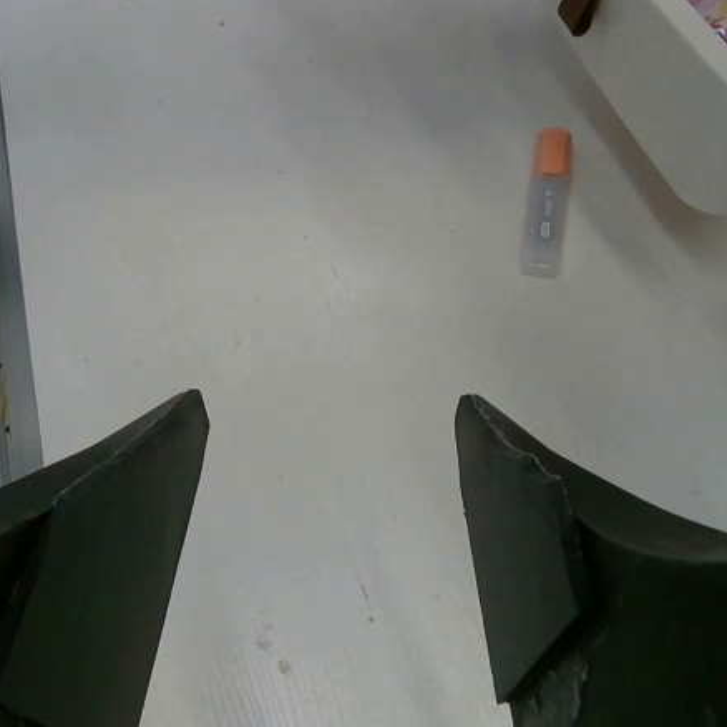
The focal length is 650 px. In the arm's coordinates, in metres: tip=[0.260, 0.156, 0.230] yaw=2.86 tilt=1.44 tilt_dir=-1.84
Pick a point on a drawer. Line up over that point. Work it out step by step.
Drawer: at (706, 113)
Where the gripper would land: (389, 590)
Offset right in the image ≈ 0.158 m
Offset up in the image ≈ 0.179 m
Image right, in the arm's axes = (cos(yaw), sin(yaw)) = (cos(2.86), sin(2.86)) = (-0.961, 0.278)
Image up, in the arm's axes = (-sin(yaw), cos(yaw)) = (-0.278, -0.961)
Move = offset right · image right + offset up · image up = 0.158 · (-0.961, 0.278) + 0.179 · (-0.278, -0.961) = (-0.202, -0.128) m
Target = tip + move = (0.260, 0.156) + (-0.202, -0.128) = (0.058, 0.028) m
Distance to move = √((-0.202)² + (-0.128)²) = 0.239 m
Already lined up (within 0.02 m)? 0.239 ≥ 0.02, so no
